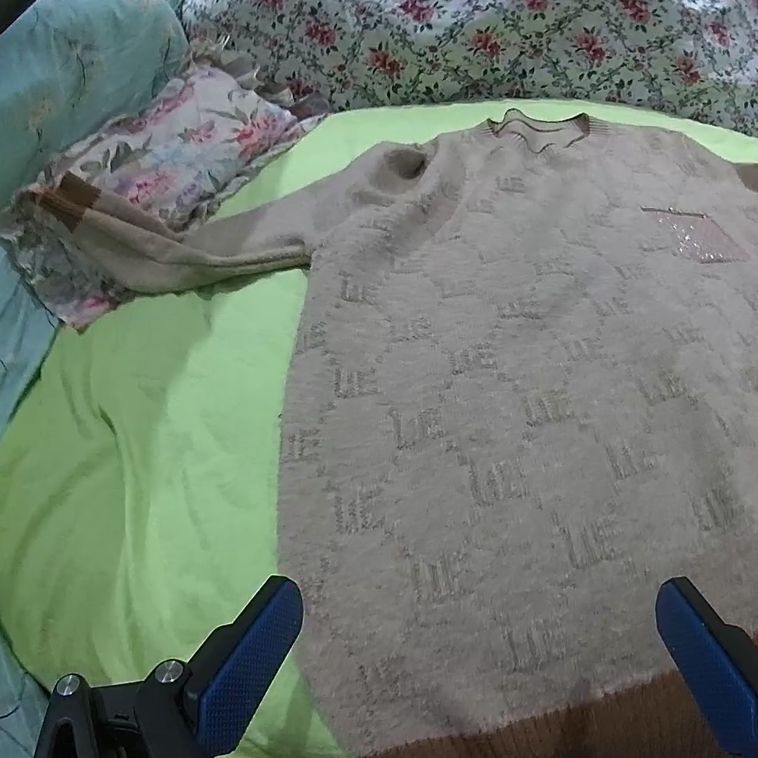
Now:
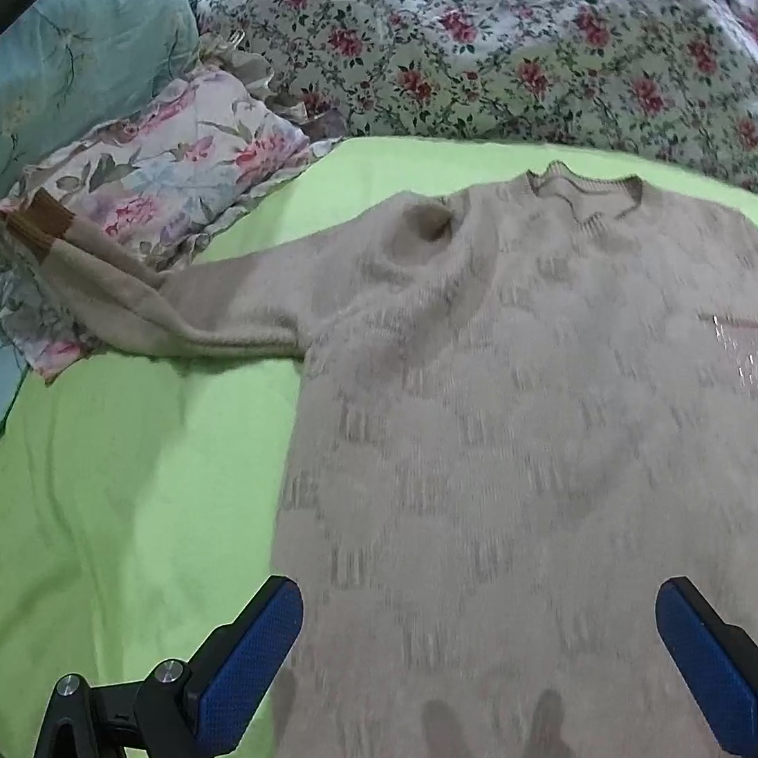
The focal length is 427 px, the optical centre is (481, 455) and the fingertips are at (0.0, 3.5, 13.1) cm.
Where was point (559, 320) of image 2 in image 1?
[516, 218]
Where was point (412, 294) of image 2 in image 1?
[395, 208]
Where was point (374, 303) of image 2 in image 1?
[364, 216]
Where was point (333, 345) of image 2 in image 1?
[333, 245]
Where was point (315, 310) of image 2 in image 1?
[317, 228]
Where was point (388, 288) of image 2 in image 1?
[375, 208]
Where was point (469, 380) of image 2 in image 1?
[444, 259]
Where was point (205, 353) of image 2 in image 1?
[228, 274]
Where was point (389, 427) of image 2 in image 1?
[380, 293]
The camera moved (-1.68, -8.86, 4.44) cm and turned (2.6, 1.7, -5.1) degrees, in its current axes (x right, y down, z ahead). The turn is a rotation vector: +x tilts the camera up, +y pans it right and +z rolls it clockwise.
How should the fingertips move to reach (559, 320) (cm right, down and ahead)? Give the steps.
Match in image 1: (516, 218)
Lens distortion: too large to triangulate
Depth ≈ 28.3 cm
Right of the camera ≈ 5.4 cm
Down from the camera ≈ -9.4 cm
Offset = (right, down, depth) - fingertips = (5.4, -9.4, 28.3) - (0.0, 3.5, 13.1) = (5.4, -12.9, 15.2) cm
Between the fingers? no
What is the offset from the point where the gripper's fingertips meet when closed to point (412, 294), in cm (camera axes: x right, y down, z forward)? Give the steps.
Match in image 1: (395, 208)
Lens distortion: too large to triangulate
Depth ≈ 26.7 cm
Right of the camera ≈ -4.6 cm
Down from the camera ≈ -10.7 cm
Offset = (right, down, depth) - fingertips = (-4.6, -10.7, 26.7) - (0.0, 3.5, 13.1) = (-4.6, -14.2, 13.6) cm
Between the fingers? no
